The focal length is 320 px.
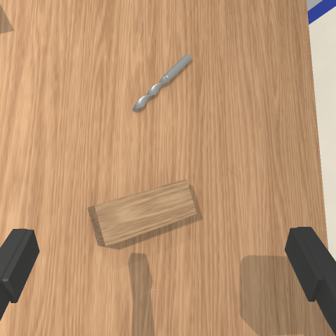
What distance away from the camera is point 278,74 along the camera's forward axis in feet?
1.18

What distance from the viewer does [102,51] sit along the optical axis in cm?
26.9

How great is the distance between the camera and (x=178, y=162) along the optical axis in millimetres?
283

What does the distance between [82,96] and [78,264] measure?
13.1 cm

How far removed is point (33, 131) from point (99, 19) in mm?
117

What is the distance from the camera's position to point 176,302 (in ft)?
0.85

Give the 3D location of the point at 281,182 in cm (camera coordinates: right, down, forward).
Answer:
(11.7, 1.6, 33.3)

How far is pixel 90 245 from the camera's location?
236mm

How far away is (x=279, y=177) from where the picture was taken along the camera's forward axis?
33.3 cm

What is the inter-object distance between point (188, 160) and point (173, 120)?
0.04 m

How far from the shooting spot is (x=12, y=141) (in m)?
0.23

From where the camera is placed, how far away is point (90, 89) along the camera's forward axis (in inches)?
10.17

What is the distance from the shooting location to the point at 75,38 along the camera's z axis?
0.854 feet

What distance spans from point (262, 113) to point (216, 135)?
0.07m

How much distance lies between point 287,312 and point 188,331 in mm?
108

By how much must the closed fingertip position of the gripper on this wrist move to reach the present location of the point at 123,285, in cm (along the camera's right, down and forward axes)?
(-3.2, 6.3, 12.2)

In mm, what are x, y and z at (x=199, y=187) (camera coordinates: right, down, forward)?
(29, 18, 288)

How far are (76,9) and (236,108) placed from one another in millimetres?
174

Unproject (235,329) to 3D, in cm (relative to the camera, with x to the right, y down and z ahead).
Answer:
(5.9, 14.0, 27.8)
